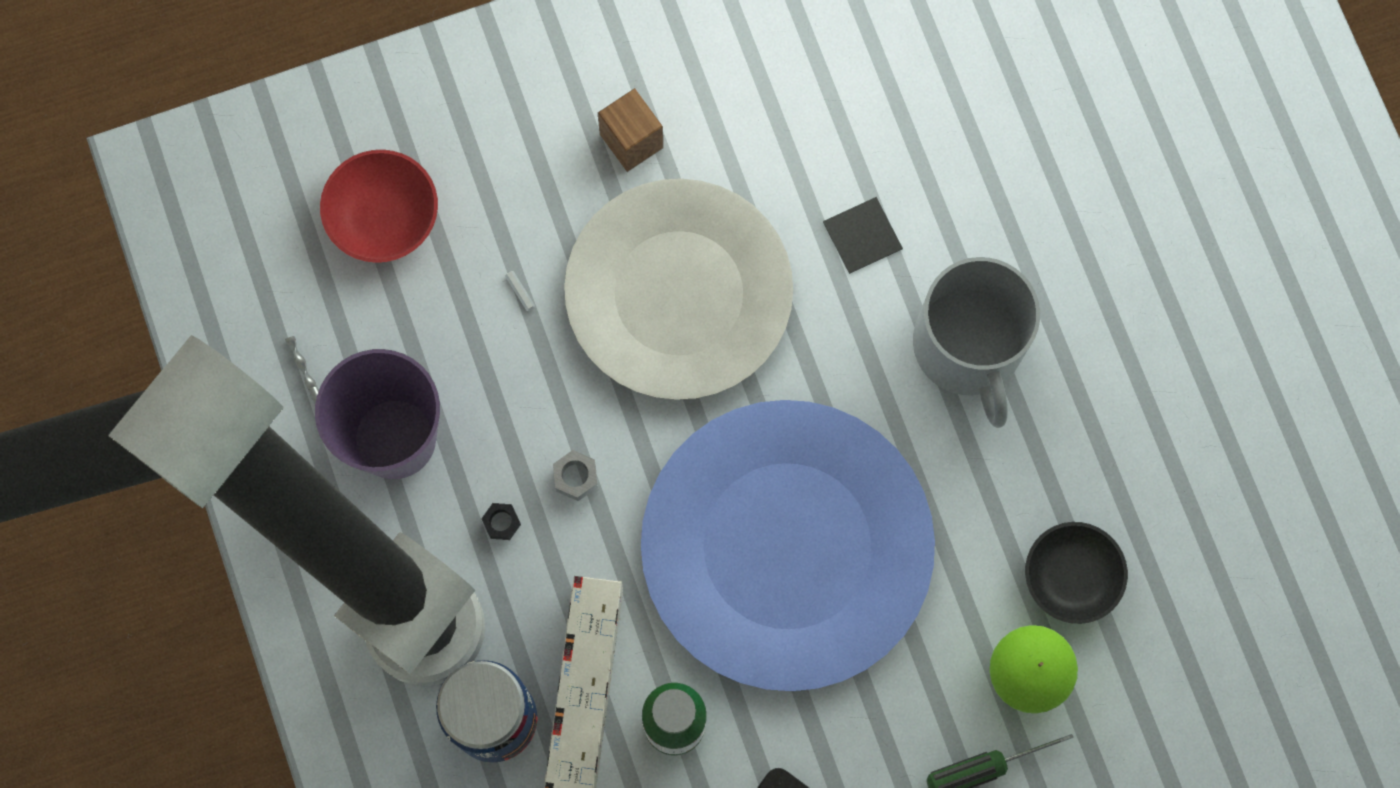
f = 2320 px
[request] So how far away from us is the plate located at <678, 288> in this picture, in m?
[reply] 1.81
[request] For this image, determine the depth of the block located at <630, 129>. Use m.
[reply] 1.78
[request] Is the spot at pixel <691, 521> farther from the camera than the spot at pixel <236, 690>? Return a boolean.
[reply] False
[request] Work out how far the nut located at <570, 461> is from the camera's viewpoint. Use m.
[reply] 1.77
